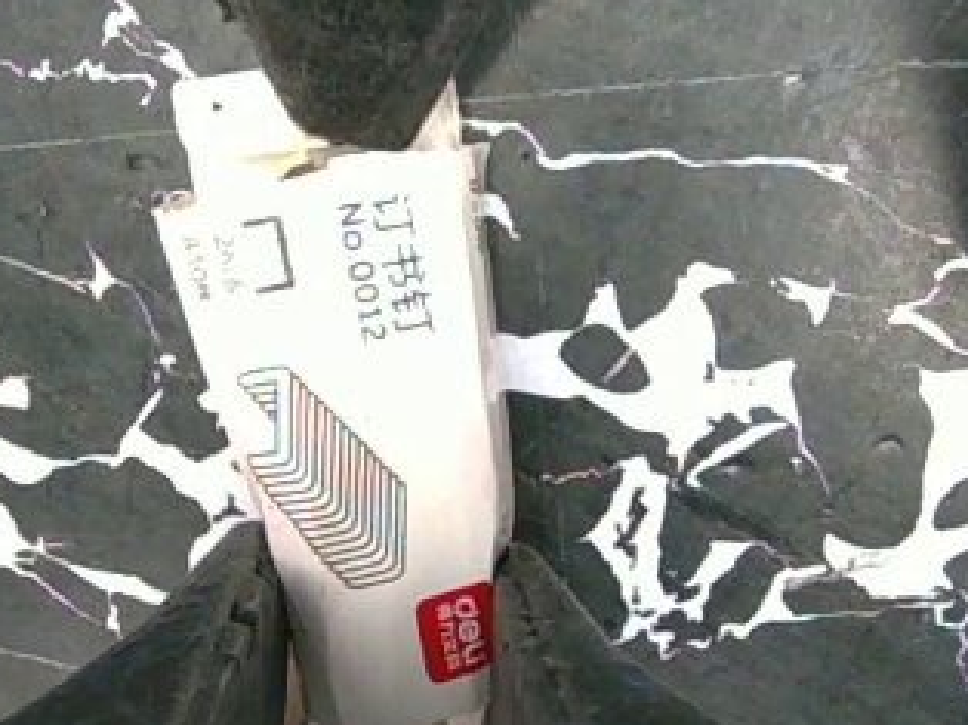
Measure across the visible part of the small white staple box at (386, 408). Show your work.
Physical span ≈ 2.7 cm
Endpoints: (220, 423), (502, 399)
Apparent span = √((502 − 220)² + (423 − 399)²) = 283 px
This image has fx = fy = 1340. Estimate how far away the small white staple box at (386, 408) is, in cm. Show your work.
Distance = focal length × physical span ÷ apparent span = 1340 × 2.7 ÷ 283 = 12.8 cm
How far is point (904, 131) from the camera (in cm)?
13.7
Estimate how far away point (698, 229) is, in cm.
14.1
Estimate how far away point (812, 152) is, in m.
0.138
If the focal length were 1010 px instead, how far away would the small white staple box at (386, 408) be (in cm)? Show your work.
Distance = focal length × physical span ÷ apparent span = 1010 × 2.7 ÷ 283 = 9.6 cm
